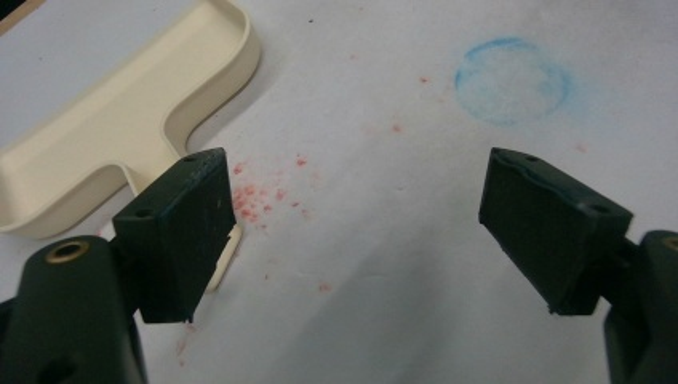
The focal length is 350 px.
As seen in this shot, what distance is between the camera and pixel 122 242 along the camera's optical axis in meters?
0.071

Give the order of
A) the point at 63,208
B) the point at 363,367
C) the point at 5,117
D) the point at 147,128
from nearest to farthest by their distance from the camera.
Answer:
the point at 363,367 < the point at 63,208 < the point at 147,128 < the point at 5,117

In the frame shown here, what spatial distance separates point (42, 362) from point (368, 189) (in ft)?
0.372

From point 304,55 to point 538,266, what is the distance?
0.521ft

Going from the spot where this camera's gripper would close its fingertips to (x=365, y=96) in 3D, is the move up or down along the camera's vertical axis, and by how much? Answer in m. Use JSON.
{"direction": "up", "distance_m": 0.041}

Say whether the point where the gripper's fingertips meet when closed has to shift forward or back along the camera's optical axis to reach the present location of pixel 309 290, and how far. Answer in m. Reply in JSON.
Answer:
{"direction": "forward", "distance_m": 0.024}

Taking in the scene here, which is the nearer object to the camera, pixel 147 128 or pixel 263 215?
pixel 263 215

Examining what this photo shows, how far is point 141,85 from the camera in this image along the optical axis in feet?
0.709

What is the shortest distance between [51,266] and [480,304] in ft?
0.378

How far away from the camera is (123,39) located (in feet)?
0.821

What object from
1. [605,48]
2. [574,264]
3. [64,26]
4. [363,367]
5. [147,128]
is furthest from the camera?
[64,26]

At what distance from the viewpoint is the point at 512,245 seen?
0.089 m

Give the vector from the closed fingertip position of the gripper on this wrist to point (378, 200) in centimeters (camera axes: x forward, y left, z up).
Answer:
(3.4, -1.1, -0.8)

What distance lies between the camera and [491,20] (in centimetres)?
16.8

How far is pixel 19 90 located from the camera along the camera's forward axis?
0.255 m

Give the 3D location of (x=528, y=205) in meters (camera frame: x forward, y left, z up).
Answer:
(0.082, -0.045, -0.003)

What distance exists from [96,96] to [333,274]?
20.2 centimetres

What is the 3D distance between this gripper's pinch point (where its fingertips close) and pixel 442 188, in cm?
4.6

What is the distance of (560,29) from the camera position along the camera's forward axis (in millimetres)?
155

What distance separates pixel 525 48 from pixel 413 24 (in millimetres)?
56

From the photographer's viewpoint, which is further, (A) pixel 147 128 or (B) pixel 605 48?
(A) pixel 147 128

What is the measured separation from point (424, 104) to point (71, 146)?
0.207 m

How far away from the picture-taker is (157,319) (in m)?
0.077

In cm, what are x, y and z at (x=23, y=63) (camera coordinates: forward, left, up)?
(27.2, 24.9, 10.2)

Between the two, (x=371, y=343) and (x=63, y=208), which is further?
(x=63, y=208)

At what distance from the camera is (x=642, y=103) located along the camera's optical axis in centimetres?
13.1

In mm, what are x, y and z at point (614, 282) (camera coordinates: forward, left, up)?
(69, -56, -18)
